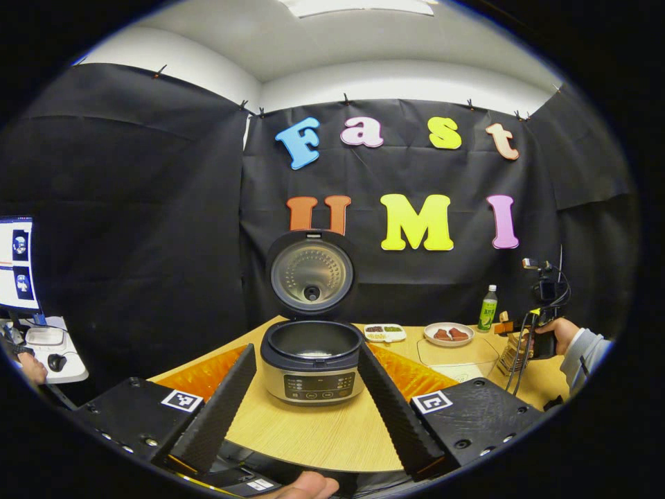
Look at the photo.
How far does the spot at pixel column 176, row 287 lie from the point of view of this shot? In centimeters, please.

76.9cm

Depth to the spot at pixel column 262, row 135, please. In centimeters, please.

112.4cm

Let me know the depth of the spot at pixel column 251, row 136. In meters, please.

1.109m

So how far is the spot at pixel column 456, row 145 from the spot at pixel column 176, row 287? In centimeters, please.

158.0cm

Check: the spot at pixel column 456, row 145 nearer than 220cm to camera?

yes

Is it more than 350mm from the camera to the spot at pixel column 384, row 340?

yes

